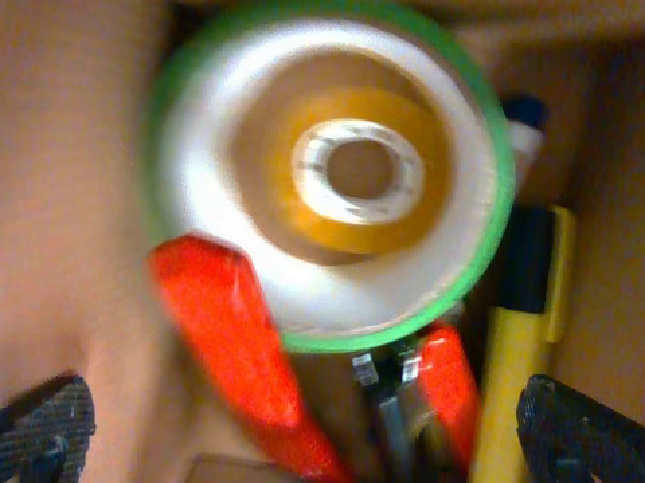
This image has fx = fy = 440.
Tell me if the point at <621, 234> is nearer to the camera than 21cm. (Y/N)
Y

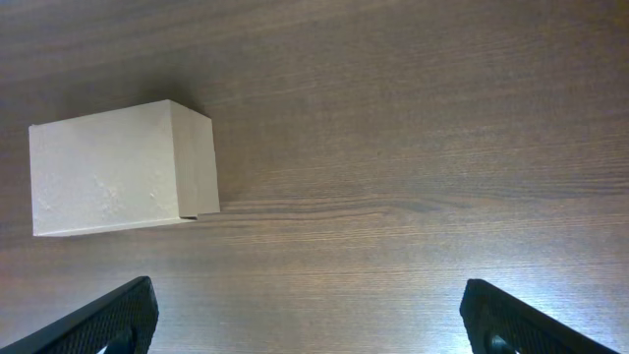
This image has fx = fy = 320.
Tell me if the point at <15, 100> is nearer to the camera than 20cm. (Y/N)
N

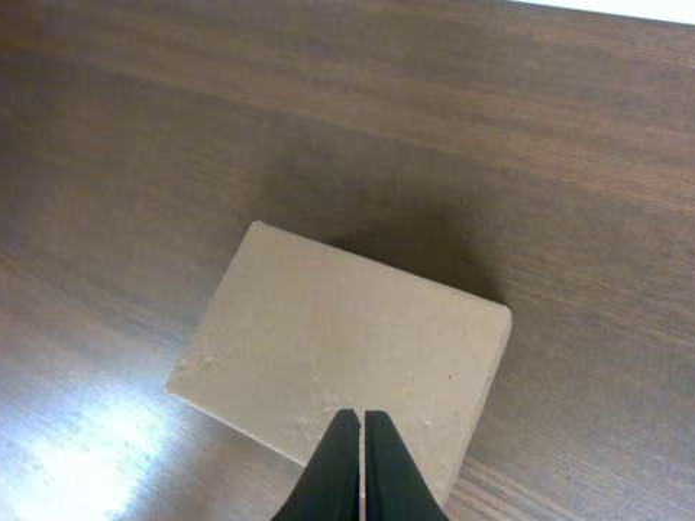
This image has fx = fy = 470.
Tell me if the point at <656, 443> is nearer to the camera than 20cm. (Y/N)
N

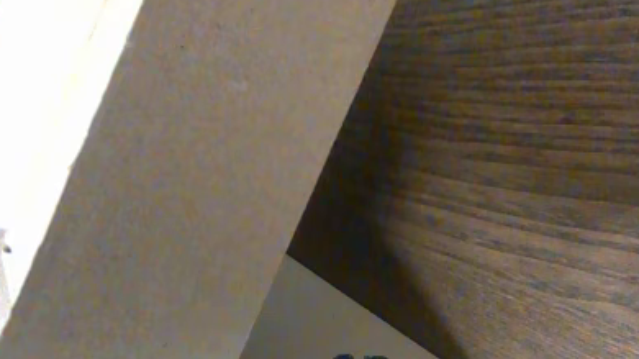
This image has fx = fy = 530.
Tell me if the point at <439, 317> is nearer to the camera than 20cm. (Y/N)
Y

